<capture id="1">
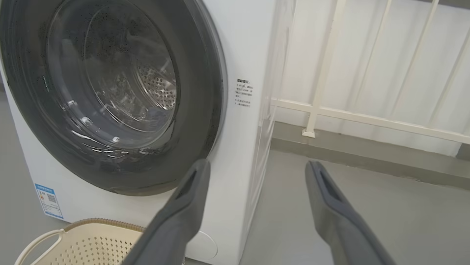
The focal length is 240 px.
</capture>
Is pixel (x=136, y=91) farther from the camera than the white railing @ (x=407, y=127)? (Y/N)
N
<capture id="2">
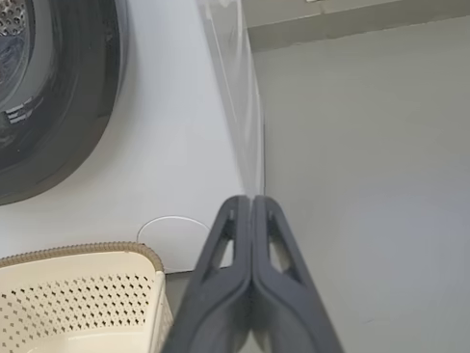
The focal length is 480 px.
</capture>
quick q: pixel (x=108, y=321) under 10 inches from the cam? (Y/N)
N
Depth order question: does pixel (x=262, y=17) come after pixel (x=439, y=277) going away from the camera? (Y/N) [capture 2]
Y
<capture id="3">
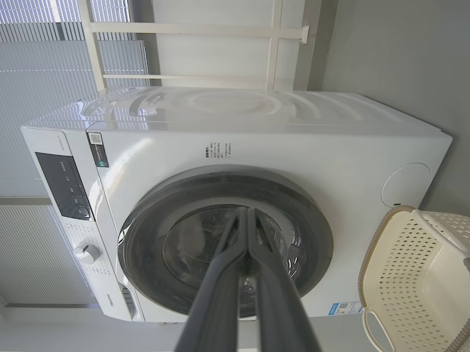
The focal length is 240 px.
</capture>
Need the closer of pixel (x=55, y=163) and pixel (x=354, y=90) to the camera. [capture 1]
pixel (x=55, y=163)
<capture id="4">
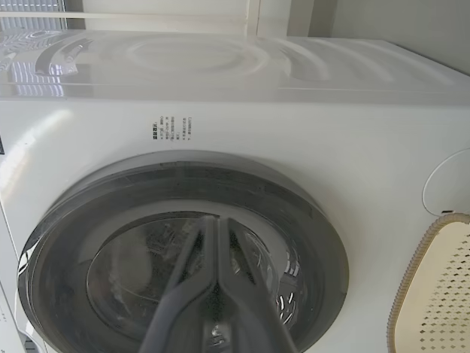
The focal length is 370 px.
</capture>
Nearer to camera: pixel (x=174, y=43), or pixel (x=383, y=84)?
pixel (x=383, y=84)
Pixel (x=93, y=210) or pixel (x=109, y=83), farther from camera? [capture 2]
pixel (x=93, y=210)
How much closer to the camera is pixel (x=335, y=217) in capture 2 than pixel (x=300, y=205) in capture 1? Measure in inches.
5.3
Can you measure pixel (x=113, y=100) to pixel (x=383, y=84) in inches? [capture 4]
13.1
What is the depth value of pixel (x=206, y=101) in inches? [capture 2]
18.6
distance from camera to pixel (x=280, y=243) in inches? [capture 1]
26.3
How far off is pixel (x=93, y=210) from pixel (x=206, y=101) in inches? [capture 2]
8.3
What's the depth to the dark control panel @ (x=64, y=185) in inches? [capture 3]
18.0
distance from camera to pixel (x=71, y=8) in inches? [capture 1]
16.9
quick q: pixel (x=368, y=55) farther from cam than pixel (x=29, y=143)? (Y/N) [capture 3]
Y
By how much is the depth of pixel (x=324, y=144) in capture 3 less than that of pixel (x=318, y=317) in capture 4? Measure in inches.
5.4
